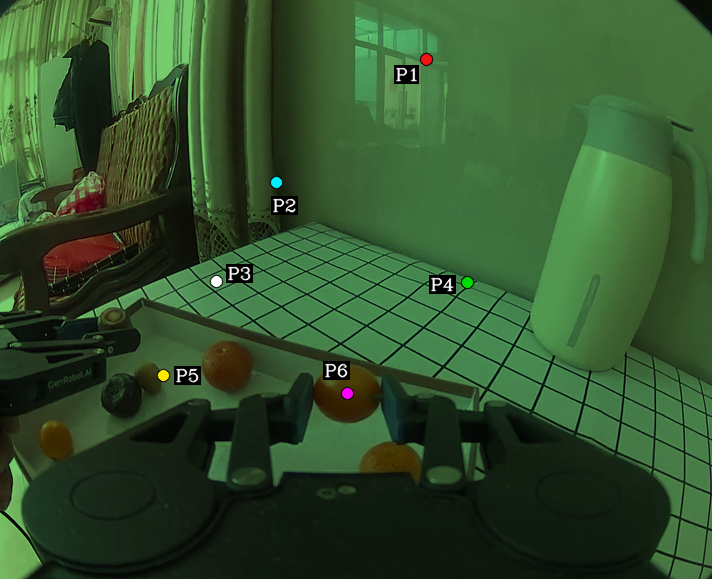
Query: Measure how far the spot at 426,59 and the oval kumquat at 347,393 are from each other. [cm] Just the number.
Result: 46.7
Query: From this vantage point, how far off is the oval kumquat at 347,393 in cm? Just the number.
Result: 12.9
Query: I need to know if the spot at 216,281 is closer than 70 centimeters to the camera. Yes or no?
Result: yes
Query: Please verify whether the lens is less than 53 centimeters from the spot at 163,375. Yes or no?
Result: yes
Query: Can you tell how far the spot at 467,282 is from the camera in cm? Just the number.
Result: 44.6
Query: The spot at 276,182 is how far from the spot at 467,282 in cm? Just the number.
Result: 47.3
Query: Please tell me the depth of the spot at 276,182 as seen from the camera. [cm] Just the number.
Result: 69.0
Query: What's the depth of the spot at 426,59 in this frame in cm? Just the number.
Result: 37.1
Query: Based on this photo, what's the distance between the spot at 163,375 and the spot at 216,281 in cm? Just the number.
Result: 18.9
